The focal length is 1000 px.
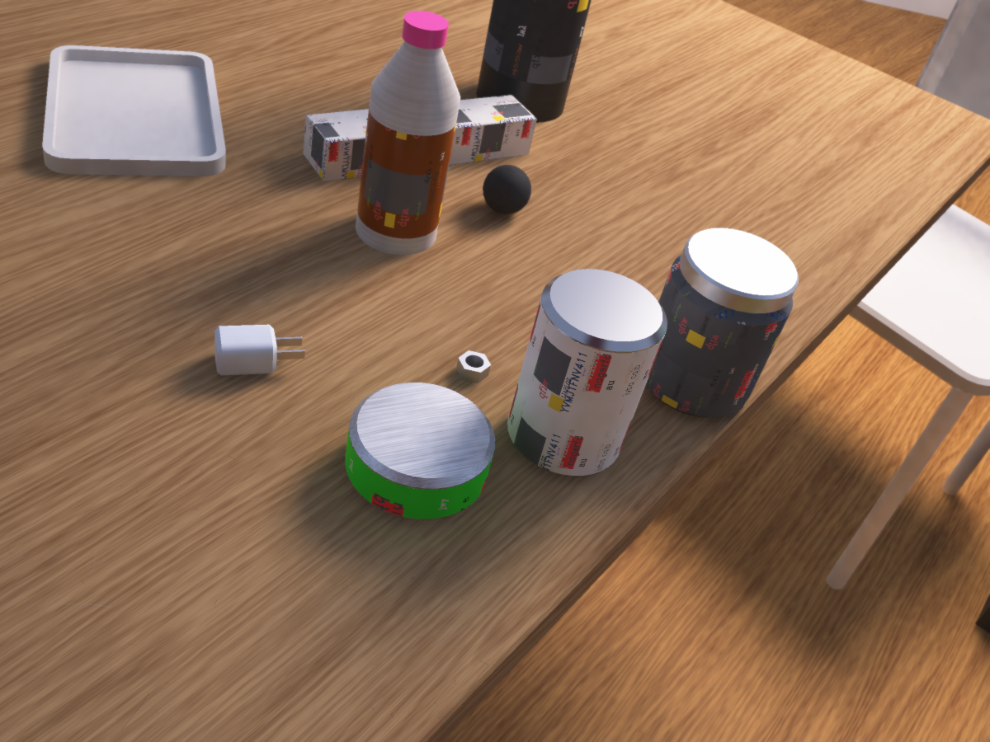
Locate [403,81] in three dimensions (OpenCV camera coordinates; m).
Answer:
(-0.062, -0.196, 0.679)

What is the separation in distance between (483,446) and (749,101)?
0.68m

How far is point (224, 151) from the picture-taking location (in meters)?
0.80

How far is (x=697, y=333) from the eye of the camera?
63.8cm

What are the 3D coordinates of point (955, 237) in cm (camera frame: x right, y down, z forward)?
(72.8, -21.0, 158.6)

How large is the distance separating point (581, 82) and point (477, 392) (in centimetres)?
51.1

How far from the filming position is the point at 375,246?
2.487 ft

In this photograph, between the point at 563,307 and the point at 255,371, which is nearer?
the point at 563,307

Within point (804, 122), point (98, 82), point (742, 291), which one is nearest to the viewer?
point (742, 291)

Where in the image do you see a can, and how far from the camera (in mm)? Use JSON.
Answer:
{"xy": [584, 371], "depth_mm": 559}

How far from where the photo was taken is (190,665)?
479 mm

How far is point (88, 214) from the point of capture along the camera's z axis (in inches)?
28.58

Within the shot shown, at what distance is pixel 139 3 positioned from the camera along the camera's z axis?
0.99 meters

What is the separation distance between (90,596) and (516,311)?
356 millimetres

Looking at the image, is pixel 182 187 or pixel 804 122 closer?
pixel 182 187

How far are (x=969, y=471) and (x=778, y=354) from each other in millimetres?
1223

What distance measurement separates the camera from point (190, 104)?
33.95 inches

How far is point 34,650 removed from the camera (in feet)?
1.54
